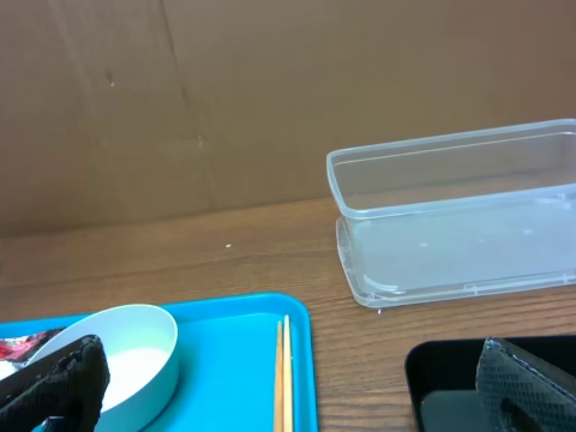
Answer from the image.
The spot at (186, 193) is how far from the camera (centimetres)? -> 63.8 cm
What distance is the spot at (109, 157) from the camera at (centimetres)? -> 61.1 cm
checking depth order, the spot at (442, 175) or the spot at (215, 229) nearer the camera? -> the spot at (442, 175)
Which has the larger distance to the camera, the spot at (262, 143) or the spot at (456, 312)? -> the spot at (262, 143)
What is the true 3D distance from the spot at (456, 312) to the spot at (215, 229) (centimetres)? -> 36.0 cm
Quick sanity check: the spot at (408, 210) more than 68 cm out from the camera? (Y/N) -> N
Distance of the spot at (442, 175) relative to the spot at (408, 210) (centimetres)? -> 19.6 cm
